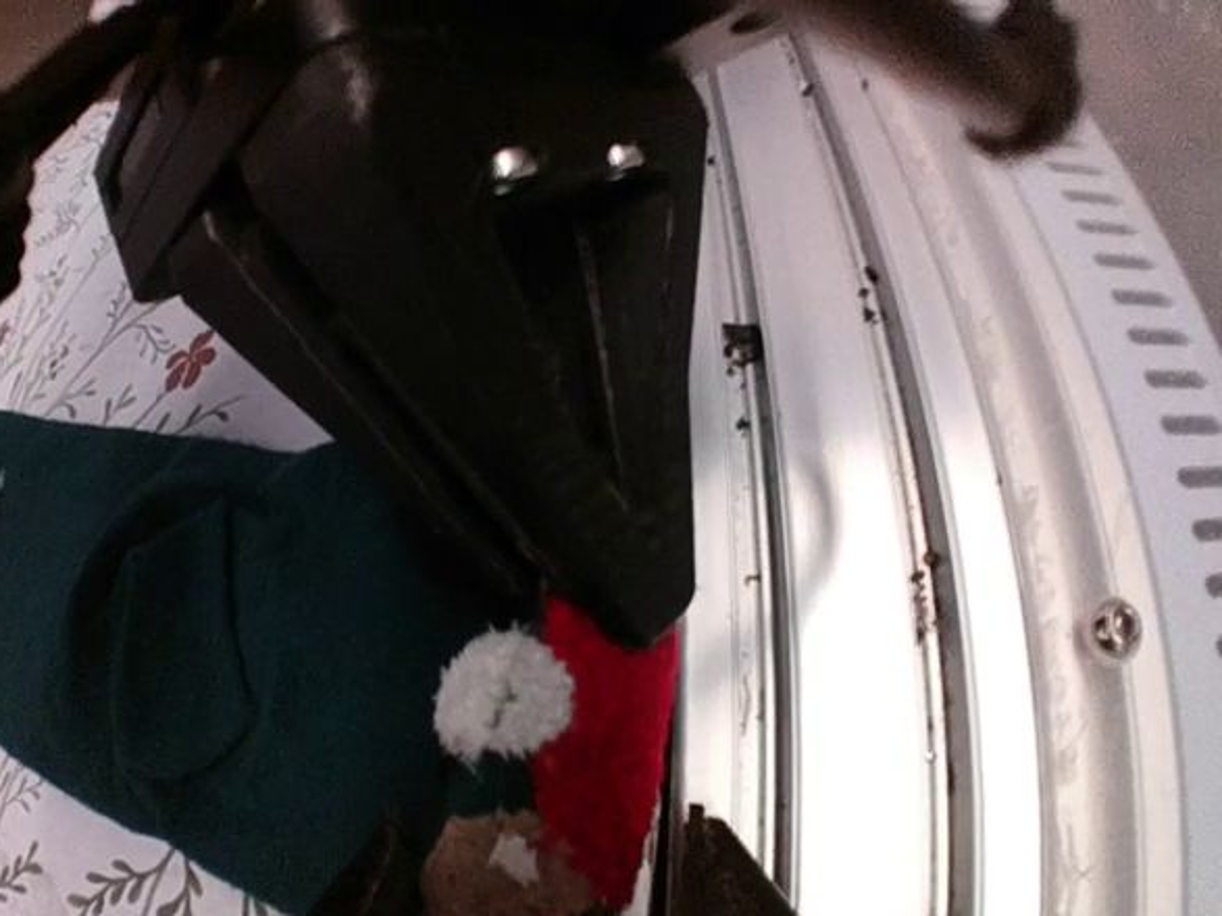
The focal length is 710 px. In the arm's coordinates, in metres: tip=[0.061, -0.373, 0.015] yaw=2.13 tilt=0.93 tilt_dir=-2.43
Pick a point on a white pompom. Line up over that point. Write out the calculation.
White pompom: pixel (506, 692)
Where the gripper would land: (551, 849)
Error right in the picture ≈ -0.002 m
Error up in the picture ≈ 0.020 m
Picture right, in the arm's axes = (cos(yaw), sin(yaw)) = (cos(2.13), sin(2.13)) = (-0.531, 0.848)
Picture up, in the arm's axes = (-sin(yaw), cos(yaw)) = (-0.848, -0.531)
Move = error right · picture right + error up · picture up = -0.002 · (-0.531, 0.848) + 0.020 · (-0.848, -0.531) = (-0.016, -0.012) m
Target = tip + move = (0.061, -0.373) + (-0.016, -0.012) = (0.045, -0.385) m
Length of the move = √((-0.016)² + (-0.012)²) = 0.02000 m
Lined up before the move (within 0.02 m)? 0.02000 ≥ 0.02, so no
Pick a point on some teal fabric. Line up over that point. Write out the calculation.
Teal fabric: pixel (207, 633)
Where the gripper would land: (551, 849)
Error right in the picture ≈ -0.066 m
Error up in the picture ≈ 0.034 m
Picture right, in the arm's axes = (cos(yaw), sin(yaw)) = (cos(2.13), sin(2.13)) = (-0.531, 0.848)
Picture up, in the arm's axes = (-sin(yaw), cos(yaw)) = (-0.848, -0.531)
Move = error right · picture right + error up · picture up = -0.066 · (-0.531, 0.848) + 0.034 · (-0.848, -0.531) = (0.006, -0.074) m
Target = tip + move = (0.061, -0.373) + (0.006, -0.074) = (0.067, -0.447) m
Length of the move = √(0.006² + (-0.074)²) = 0.074 m
Lined up before the move (within 0.02 m)? 0.074 ≥ 0.02, so no
